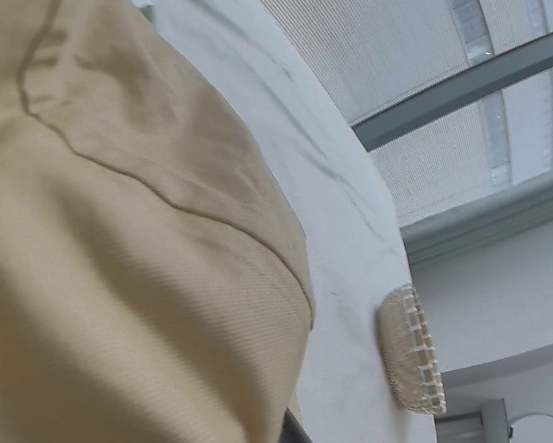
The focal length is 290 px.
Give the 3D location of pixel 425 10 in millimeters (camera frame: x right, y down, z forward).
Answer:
(628, -874, 997)

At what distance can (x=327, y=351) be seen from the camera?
1.076 ft

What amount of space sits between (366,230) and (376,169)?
862 mm

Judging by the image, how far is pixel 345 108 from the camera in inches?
53.55

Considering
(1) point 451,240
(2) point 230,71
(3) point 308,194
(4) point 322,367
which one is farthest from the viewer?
(1) point 451,240

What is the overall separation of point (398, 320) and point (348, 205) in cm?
27.8

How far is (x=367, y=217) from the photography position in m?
0.775

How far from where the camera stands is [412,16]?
1.021 meters

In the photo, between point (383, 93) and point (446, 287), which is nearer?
point (383, 93)

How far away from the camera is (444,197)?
5.358ft

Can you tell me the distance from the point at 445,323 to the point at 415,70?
1.470 metres

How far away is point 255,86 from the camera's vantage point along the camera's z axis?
446 millimetres

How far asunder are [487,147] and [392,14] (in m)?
0.851

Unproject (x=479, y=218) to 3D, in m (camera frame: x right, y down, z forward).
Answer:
(1.232, -0.040, 1.569)

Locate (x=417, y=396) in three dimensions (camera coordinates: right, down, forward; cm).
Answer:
(24.8, 28.6, 41.3)

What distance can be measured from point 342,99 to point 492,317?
1.551m

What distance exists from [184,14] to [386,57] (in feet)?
3.639

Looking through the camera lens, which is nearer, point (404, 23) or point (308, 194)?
point (308, 194)

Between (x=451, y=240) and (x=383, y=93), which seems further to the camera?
(x=451, y=240)

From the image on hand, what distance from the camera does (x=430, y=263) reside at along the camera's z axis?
1.867 metres

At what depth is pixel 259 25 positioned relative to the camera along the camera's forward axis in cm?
65.6

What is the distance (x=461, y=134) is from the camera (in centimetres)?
132.2

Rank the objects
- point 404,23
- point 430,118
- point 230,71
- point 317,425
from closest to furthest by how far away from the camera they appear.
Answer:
point 317,425 < point 230,71 < point 404,23 < point 430,118
